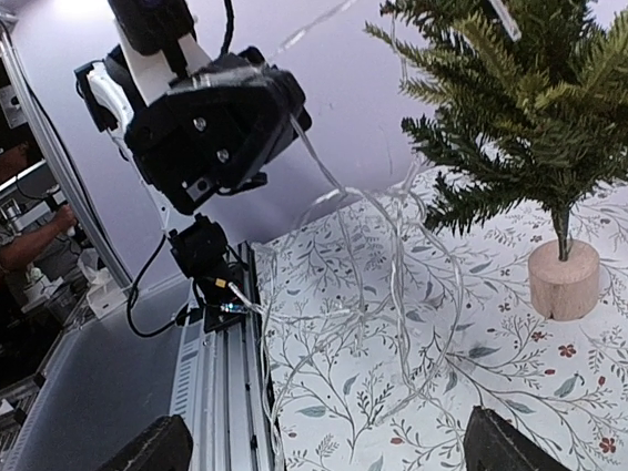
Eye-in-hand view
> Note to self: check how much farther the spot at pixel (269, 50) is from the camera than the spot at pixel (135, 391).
231 millimetres
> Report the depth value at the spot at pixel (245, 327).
535 millimetres
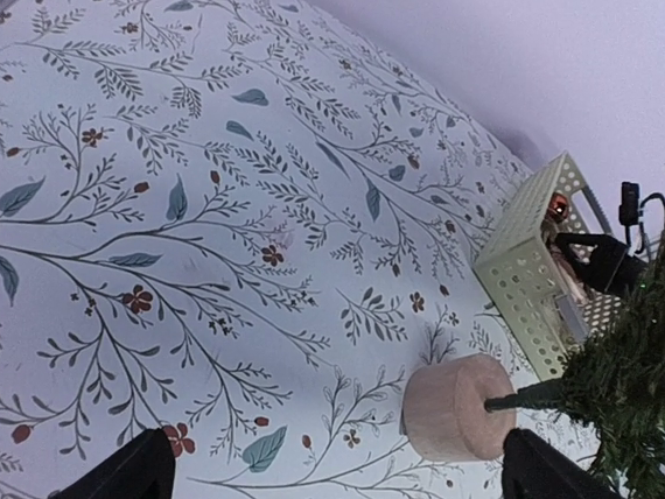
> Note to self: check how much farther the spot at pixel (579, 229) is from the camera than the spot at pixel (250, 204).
270 millimetres
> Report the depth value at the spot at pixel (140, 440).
82 millimetres
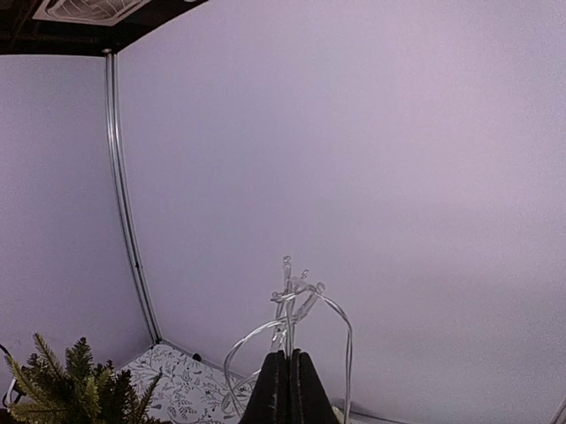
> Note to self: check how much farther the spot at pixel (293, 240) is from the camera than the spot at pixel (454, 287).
133 millimetres
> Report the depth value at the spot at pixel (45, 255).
616 millimetres
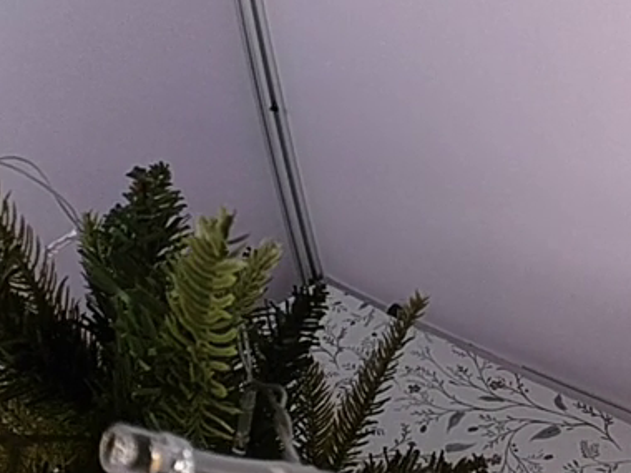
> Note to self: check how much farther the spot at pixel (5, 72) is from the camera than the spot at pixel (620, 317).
123 millimetres
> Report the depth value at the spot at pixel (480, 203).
579 millimetres
